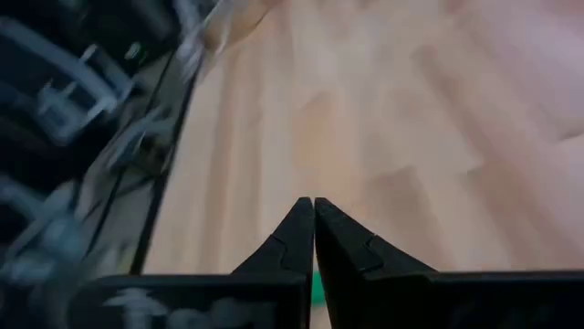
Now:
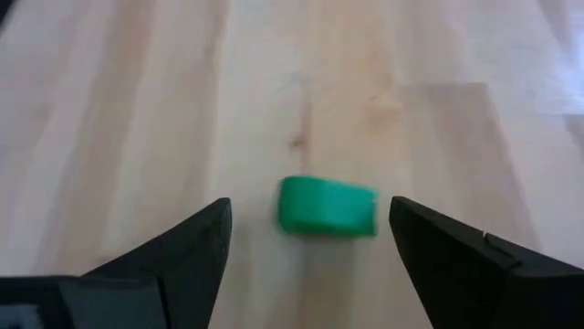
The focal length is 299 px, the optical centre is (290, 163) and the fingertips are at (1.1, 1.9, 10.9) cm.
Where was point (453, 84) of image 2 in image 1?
[391, 171]
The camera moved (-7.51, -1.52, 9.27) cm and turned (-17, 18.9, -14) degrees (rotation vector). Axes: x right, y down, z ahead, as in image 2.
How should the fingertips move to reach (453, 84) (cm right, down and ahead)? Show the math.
Same point in image 1: (391, 171)
Lens distortion: small
Without the rotation = (391, 171) rotated by (17, -18.9, 14) degrees = (296, 94)
Shift in x = 296 − 453 = -157 px
Pixels from centre = 296 − 290 = 6 px
Depth = (focal length × move right − pixels from centre × move ahead) / shift = (299 × (-7.51) − 6 × 9.27) / (-157) = (-2245.49 − 55.62) / (-157) = -2301.11 / (-157) = 14.7 cm
Right of the camera = (x − centre x) × depth / focal length = (453 − 290) × 14.7 / 299 = 8.0 cm
Down from the camera = (y − centre y) × depth / focal length = (84 − 163) × 14.7 / 299 = -3.9 cm
From the fingertips = (right, down, depth) − fingertips = (8.0, -3.9, 14.7) − (1.1, 1.9, 10.9) = (6.9, -5.8, 3.8) cm
If I closed now, would that point be between the fingertips? no
